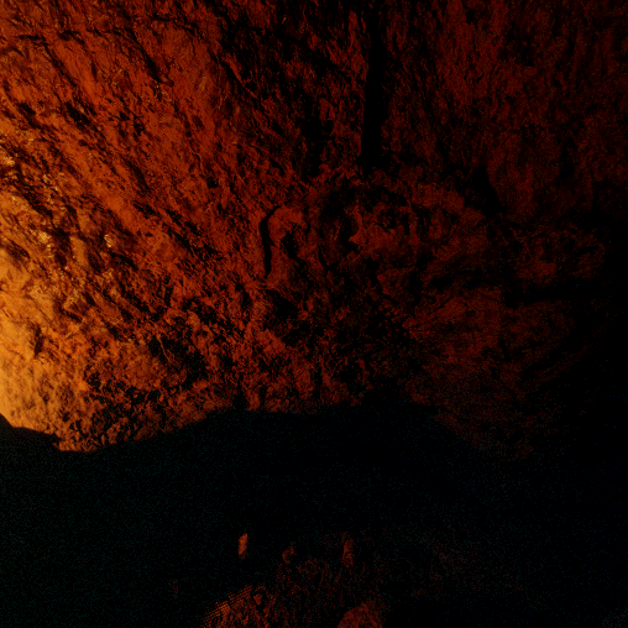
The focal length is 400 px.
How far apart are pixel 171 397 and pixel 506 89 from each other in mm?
2287

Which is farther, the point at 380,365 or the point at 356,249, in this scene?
the point at 380,365

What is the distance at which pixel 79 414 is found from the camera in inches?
93.0

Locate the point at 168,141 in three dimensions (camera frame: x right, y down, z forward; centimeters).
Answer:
(-60, -70, 159)

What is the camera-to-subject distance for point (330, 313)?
7.12 feet

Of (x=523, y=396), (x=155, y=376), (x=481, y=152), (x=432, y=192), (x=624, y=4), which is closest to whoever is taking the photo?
(x=624, y=4)

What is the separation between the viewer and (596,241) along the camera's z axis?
4.75 ft

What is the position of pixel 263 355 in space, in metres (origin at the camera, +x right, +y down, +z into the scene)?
(-0.31, 0.25, 2.36)

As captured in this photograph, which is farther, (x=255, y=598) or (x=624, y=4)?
(x=255, y=598)

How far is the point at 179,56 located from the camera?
1.39 meters

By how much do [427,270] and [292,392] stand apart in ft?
3.74

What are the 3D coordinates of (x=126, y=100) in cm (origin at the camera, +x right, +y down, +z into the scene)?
(-73, -83, 151)

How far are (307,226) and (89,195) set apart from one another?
1.02 meters

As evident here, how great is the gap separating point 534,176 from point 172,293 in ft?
5.67

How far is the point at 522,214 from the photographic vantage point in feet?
4.99

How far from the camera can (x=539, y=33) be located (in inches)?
47.6

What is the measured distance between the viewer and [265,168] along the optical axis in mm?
1615

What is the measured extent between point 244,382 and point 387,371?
89cm

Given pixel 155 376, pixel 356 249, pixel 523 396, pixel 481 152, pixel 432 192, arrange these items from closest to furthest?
pixel 481 152 < pixel 432 192 < pixel 356 249 < pixel 523 396 < pixel 155 376

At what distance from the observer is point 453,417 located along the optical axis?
2626 mm

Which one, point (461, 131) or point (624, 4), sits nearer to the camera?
point (624, 4)

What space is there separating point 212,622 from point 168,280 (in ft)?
6.26

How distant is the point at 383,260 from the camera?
1.91 metres
